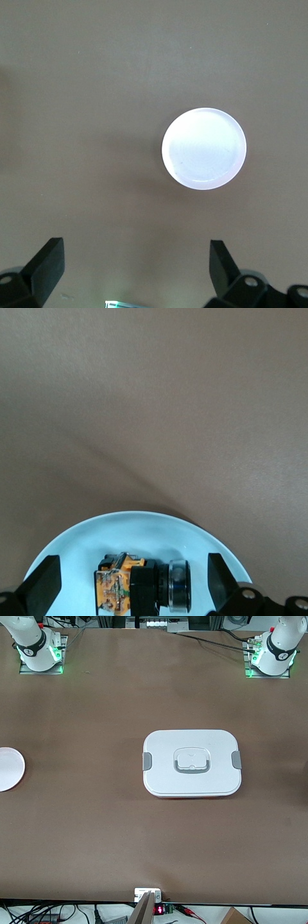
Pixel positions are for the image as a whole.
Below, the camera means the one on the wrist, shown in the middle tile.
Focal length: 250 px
Operator: How far is the plate @ 156,533 from the end of the gripper fingers in cm? Digits only.
Robot: 3.2
Operator: Are the gripper and the orange switch @ 143,587 aligned to within 1 cm?
Robot: no
Operator: Depth estimate for the orange switch @ 143,587, please. Give it in cm. Digits only.
Robot: 16.7
